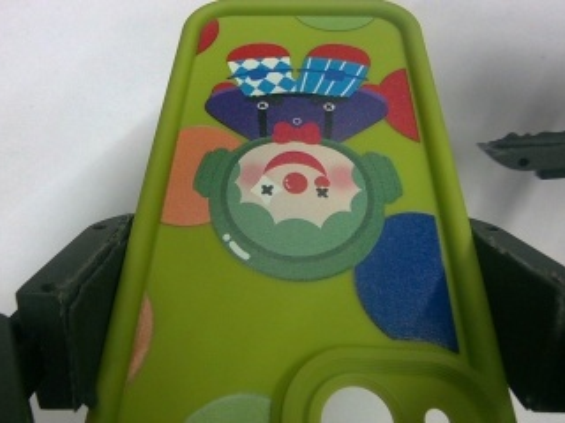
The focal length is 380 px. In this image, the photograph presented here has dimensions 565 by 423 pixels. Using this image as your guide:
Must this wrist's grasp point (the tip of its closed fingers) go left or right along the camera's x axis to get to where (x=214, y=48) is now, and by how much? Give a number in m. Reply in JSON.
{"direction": "left", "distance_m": 0.021}

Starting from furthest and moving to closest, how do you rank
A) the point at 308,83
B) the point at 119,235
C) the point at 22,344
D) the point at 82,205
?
1. the point at 82,205
2. the point at 308,83
3. the point at 119,235
4. the point at 22,344

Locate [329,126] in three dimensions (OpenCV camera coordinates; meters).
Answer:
(0.011, -0.020, 0.093)

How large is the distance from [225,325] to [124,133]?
15.4 centimetres

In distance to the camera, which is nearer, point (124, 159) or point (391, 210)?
point (391, 210)

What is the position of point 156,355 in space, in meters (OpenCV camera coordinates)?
(-0.023, 0.026, 0.067)

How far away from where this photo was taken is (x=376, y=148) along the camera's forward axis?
90mm

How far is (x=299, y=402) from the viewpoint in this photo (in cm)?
6.3

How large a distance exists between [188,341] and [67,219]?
131 mm

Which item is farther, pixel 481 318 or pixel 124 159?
pixel 124 159

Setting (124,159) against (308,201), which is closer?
(308,201)

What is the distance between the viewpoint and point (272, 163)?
0.086 m

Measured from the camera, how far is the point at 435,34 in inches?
10.04

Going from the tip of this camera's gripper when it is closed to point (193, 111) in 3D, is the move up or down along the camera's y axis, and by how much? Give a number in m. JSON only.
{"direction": "up", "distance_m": 0.027}

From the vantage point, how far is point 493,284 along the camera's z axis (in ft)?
0.245

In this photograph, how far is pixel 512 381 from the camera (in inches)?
2.76

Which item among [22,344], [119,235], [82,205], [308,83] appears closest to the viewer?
[22,344]

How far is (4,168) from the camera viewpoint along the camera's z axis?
175 millimetres

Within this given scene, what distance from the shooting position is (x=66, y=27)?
218mm

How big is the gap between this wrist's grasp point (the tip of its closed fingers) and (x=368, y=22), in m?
0.061

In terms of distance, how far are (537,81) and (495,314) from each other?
0.760 ft

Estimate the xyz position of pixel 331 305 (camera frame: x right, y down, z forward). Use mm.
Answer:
(9, 18, 72)

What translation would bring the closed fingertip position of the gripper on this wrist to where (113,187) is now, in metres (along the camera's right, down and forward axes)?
(-0.083, -0.014, 0.067)

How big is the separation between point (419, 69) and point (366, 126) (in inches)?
0.91

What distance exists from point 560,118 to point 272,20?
0.206 meters

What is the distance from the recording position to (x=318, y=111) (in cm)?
9.5
